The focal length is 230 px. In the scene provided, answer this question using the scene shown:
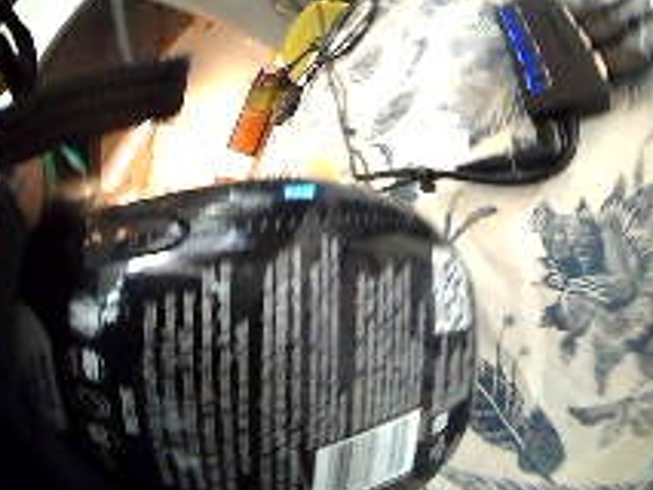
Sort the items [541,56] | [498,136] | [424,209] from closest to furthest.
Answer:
[541,56] < [498,136] < [424,209]

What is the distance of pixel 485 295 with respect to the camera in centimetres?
8.8

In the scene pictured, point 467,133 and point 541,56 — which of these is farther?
point 467,133

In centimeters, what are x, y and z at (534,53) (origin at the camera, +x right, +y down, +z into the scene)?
(9.1, -8.0, 5.2)

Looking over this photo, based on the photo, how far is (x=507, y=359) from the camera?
74mm

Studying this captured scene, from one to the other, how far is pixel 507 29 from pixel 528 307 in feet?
0.45

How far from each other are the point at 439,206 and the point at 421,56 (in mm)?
139

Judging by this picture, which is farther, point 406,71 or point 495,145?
point 406,71

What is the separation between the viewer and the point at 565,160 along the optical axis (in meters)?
0.06

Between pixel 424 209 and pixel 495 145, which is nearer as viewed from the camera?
pixel 495 145

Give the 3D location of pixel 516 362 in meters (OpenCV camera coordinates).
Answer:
(0.073, 0.053, 0.071)

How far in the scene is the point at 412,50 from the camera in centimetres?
15.2

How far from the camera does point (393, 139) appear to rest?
158 mm

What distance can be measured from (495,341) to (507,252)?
0.128ft

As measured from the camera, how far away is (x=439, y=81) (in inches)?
4.84

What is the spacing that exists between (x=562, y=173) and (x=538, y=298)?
0.172ft

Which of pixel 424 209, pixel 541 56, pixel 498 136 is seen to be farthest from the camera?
pixel 424 209

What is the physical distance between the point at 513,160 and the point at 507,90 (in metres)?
0.05

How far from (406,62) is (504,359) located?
229 mm

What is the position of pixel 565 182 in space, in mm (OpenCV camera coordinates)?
(94, -20, 59)

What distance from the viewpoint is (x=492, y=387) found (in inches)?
3.03

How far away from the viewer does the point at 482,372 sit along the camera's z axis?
83 millimetres

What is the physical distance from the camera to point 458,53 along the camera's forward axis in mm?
108
